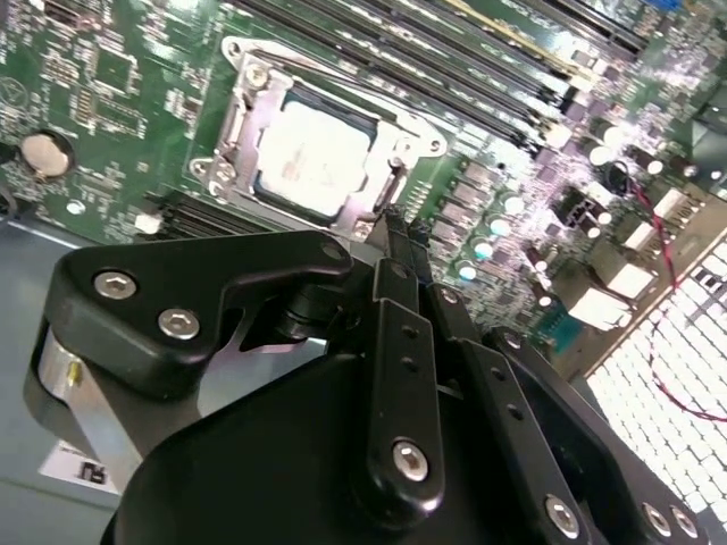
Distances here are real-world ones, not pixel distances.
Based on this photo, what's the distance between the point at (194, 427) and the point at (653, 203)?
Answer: Roughly 0.213 m.
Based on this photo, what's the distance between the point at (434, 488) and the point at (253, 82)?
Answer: Roughly 0.173 m.
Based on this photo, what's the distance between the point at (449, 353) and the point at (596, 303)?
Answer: Roughly 0.139 m.
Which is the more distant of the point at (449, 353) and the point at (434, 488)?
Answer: The point at (449, 353).
